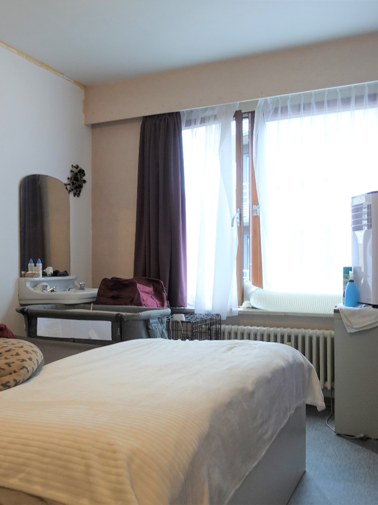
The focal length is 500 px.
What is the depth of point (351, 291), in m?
3.154
